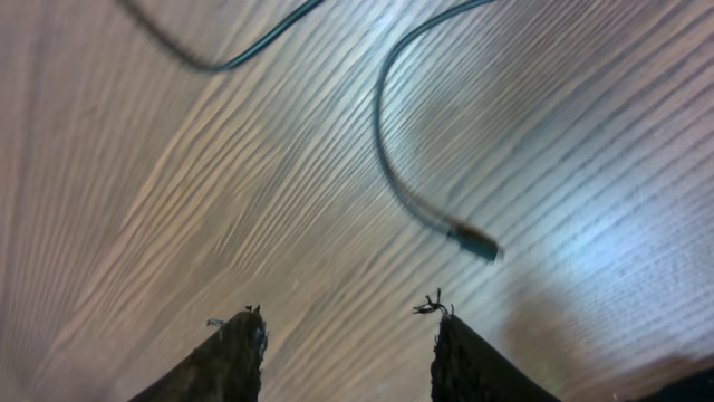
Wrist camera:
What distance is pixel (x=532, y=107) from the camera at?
Roughly 0.197 meters.
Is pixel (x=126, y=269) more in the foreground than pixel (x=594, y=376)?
No.
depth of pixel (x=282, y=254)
That's 0.278 meters.
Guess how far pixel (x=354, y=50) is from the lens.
0.208 meters from the camera.
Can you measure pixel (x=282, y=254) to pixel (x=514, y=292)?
I'd say 0.168 meters.
